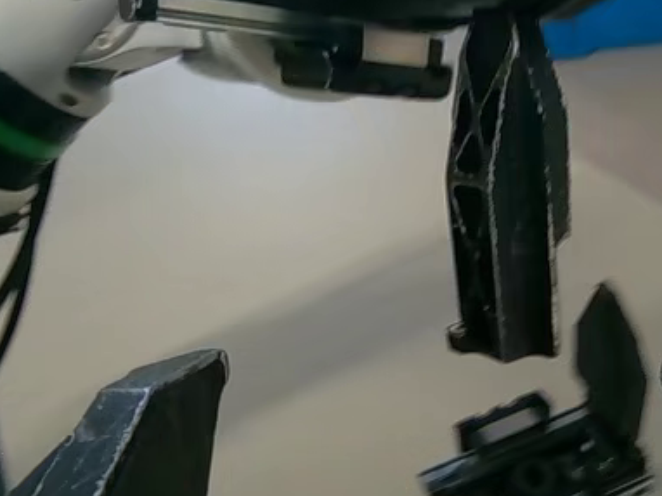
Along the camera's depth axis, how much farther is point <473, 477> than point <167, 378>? Around 5.1 inches.
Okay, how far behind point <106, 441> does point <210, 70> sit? Around 7.0 inches.
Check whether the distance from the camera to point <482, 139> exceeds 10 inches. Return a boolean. False
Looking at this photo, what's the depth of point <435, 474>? Around 8.6 inches.
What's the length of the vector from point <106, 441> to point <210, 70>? Around 7.7 inches.
